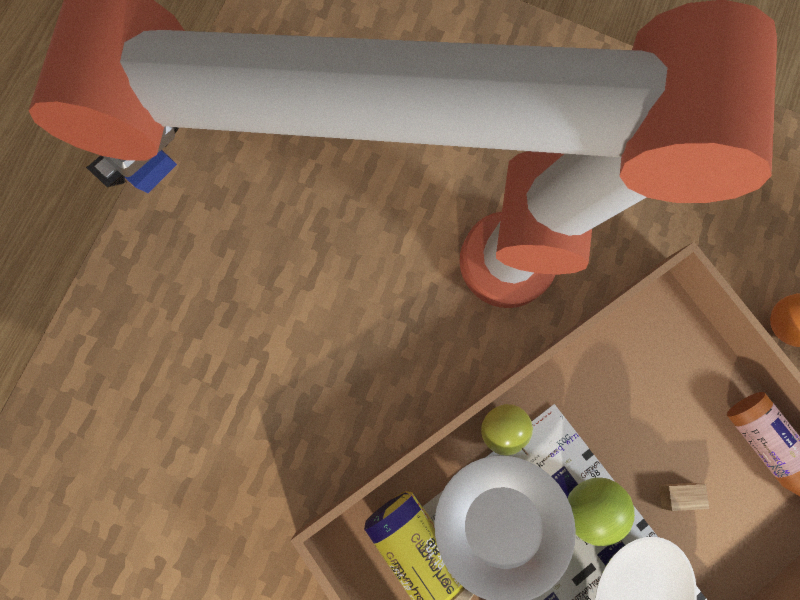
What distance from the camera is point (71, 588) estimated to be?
2.494 feet

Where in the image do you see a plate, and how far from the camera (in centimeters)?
(505, 529), 75.0 centimeters

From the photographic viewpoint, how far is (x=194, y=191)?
87.1cm

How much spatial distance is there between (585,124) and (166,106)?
0.307m

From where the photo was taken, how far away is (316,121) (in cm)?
48.6

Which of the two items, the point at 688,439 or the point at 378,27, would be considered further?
the point at 378,27

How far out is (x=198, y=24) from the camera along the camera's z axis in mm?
1595

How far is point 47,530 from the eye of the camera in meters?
0.771

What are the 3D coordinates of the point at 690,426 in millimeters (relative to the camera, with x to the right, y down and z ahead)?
(373, 162, 849)

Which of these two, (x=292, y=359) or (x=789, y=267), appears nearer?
(x=292, y=359)

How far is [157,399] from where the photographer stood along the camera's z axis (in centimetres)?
81.2

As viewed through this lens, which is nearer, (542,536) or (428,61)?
(428,61)

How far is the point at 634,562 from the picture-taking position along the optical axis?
2.528ft

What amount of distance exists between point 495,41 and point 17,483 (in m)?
0.849

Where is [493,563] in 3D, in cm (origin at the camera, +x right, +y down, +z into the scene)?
(10.4, 29.4, 73.9)

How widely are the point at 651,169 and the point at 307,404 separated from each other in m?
0.518

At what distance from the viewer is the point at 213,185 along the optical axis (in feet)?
2.870

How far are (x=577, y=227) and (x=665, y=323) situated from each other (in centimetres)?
33.3
